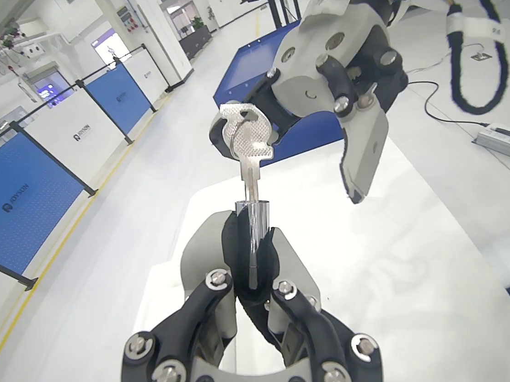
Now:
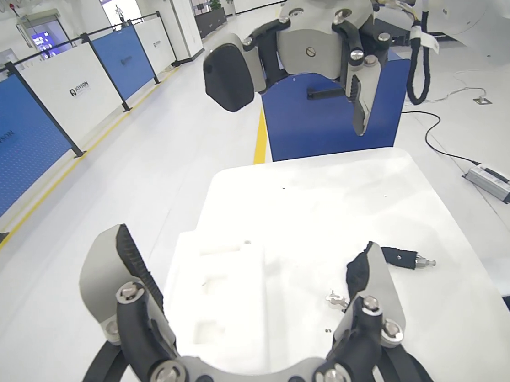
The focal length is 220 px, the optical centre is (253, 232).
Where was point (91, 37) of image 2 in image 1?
[85, 81]
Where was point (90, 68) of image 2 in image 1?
[89, 112]
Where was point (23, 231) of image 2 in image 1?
[51, 273]
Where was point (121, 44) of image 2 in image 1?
[114, 83]
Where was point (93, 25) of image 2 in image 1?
[89, 69]
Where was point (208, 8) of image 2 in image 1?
[193, 29]
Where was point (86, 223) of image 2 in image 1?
[102, 258]
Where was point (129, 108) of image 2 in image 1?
[132, 141]
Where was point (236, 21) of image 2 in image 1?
[221, 35]
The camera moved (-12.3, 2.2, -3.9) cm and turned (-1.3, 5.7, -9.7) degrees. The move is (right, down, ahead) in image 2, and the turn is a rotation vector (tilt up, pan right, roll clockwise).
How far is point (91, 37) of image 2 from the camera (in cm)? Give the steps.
Match in image 1: (85, 81)
Lens distortion: too large to triangulate
Depth by eye ≈ 325.0 cm
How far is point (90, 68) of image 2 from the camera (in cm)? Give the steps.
Match in image 1: (89, 112)
Lens distortion: too large to triangulate
Depth by eye ≈ 304.7 cm
